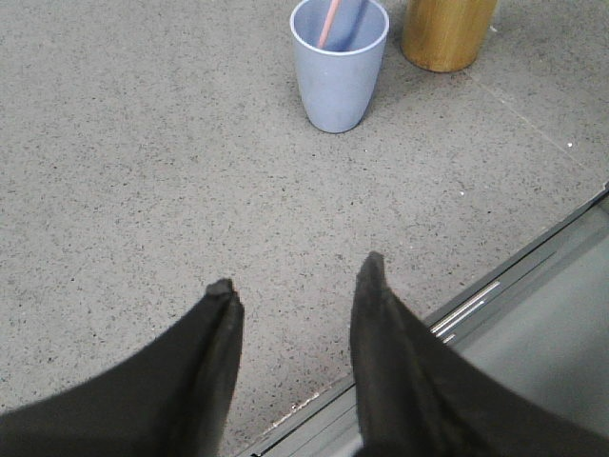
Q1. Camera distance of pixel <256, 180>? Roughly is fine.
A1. 0.42 meters

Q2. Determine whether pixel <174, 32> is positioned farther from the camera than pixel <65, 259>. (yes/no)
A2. Yes

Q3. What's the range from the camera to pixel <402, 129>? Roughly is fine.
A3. 0.45 meters

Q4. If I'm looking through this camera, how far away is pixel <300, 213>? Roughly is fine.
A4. 0.40 meters

